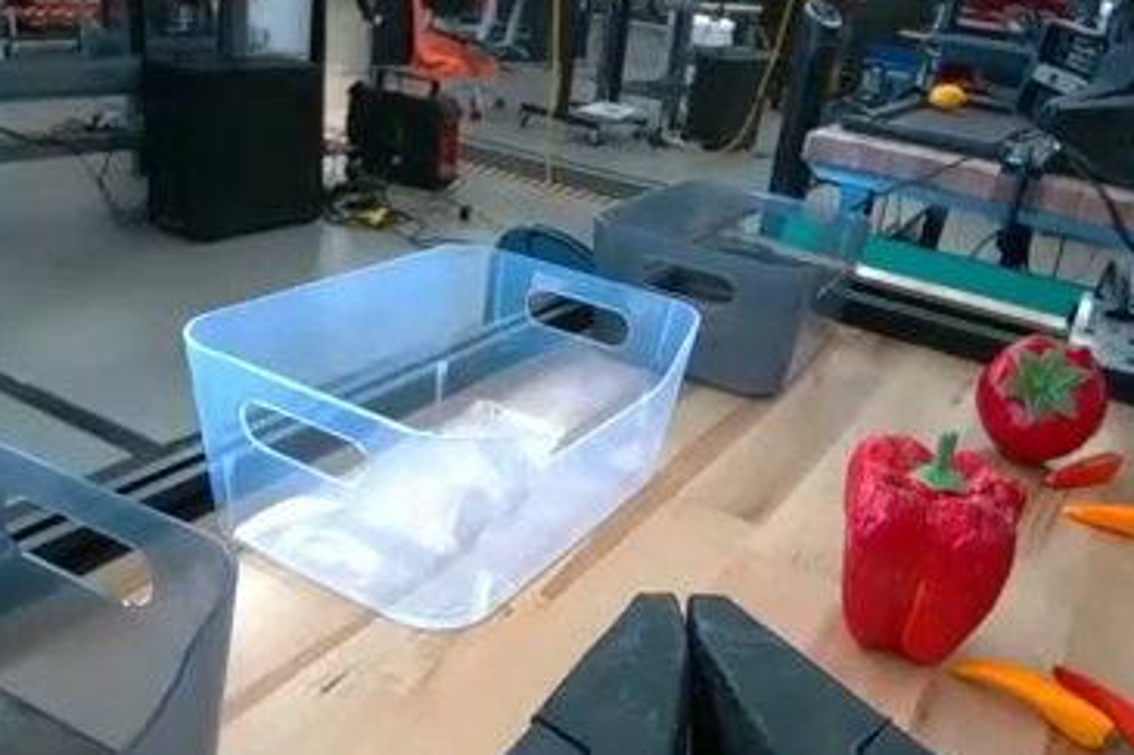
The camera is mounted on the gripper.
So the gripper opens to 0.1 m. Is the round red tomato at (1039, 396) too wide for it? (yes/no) No.
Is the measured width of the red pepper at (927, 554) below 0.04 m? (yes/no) No.
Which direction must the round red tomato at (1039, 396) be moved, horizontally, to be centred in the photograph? left
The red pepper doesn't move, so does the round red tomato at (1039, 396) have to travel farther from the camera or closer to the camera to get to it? closer
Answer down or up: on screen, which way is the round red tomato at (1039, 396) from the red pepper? up
